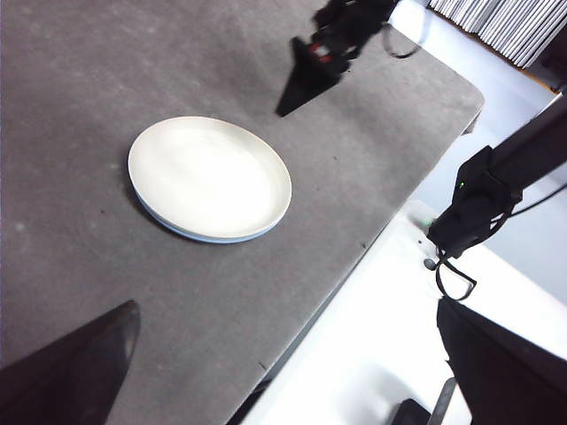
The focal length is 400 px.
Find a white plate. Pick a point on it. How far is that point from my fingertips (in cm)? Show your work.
Where the fingertips would meet: pixel (293, 309), depth ≈ 12.3 cm
White plate: pixel (209, 176), depth ≈ 53.4 cm
Ahead = object depth - fingertip depth = 53.4 - 12.3 = 41.1 cm
Right of the fingertips ≈ -10.8 cm
Down from the fingertips ≈ -7.8 cm
Total distance = sqrt(ahead^2 + right^2 + down^2) = sqrt(41.1^2 + (-10.8)^2 + (-7.8)^2) = 43.2 cm
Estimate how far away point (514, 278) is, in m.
0.614
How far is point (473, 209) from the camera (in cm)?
52.3
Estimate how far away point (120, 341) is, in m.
0.109
